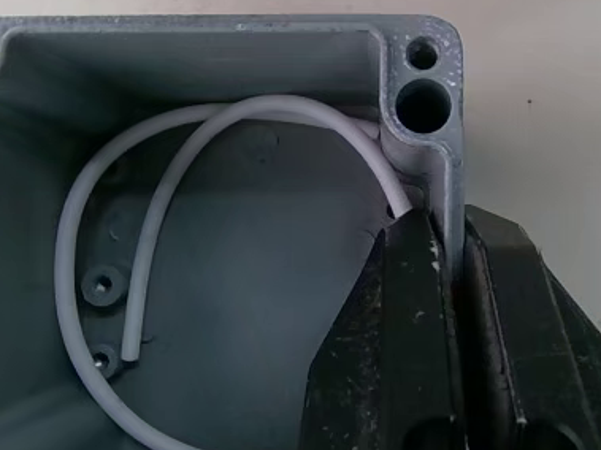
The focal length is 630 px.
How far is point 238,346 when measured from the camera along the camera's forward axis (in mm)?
118

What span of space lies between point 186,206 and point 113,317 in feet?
0.079

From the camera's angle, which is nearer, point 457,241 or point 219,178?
point 457,241

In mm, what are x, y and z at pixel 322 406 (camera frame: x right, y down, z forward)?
(2, 17, 62)

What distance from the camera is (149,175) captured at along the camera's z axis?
0.397 ft

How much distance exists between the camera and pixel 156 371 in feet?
0.394

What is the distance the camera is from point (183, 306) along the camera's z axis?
120 mm

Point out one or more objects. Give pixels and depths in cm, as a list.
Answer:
- box (192,276): 12.0 cm

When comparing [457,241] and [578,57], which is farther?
[578,57]

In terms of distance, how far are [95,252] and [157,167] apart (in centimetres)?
1.9

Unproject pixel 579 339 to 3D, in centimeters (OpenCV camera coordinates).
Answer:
(3.0, 1.2, 6.5)

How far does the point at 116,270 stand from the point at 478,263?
72 millimetres

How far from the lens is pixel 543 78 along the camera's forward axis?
0.382 ft

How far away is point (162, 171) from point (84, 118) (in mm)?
16

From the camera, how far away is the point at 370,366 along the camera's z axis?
0.065 metres

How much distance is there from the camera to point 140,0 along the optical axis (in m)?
0.130

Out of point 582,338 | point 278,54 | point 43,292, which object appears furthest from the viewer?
point 43,292

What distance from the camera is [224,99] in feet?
0.385
